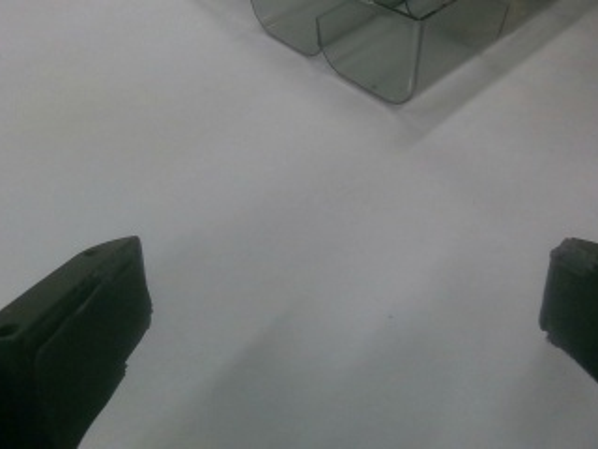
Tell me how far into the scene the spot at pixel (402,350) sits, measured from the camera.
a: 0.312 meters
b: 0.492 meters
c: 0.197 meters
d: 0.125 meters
d
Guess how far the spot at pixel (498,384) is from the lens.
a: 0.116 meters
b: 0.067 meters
a
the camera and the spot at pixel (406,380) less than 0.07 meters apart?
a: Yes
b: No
b
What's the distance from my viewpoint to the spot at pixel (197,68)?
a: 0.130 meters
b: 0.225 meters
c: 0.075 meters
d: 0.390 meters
b
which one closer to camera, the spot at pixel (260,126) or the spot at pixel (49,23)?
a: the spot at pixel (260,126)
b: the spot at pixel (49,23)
a
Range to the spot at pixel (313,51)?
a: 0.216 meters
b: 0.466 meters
a
